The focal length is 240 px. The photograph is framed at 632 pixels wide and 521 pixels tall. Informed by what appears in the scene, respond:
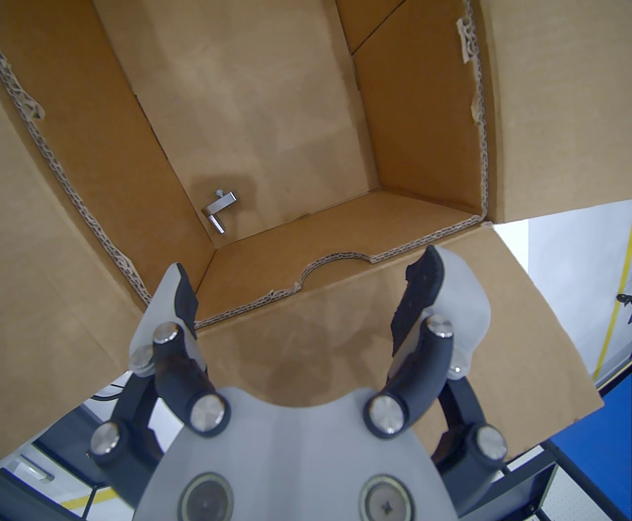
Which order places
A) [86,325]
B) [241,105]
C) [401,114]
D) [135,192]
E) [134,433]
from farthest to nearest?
[241,105] > [401,114] > [135,192] > [86,325] > [134,433]

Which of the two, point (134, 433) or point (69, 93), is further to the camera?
point (69, 93)

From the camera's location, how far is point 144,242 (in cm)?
15.6

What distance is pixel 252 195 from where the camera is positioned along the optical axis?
0.887ft

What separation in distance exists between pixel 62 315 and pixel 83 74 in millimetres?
163

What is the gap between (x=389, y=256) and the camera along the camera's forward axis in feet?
0.516

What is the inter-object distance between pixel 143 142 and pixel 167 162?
0.126 feet

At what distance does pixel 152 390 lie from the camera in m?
0.078

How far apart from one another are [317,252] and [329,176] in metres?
0.122

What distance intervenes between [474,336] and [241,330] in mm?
127

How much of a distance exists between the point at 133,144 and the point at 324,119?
18.3 cm

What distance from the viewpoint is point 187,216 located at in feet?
0.798

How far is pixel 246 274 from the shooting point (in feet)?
0.647

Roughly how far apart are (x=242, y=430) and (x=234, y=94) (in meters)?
0.274

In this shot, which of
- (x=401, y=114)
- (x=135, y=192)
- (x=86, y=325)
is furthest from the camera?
(x=401, y=114)

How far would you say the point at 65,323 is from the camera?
0.386 feet

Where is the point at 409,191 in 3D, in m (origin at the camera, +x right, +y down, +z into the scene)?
(0.104, -0.058, 0.231)

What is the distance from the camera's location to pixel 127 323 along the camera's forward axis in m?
0.134

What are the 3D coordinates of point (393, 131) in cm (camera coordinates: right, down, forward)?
(8.4, -11.2, 21.8)

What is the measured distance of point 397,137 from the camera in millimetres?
216

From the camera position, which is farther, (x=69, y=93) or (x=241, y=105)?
(x=241, y=105)

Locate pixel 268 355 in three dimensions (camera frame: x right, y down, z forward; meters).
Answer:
(-0.023, 0.066, 0.146)
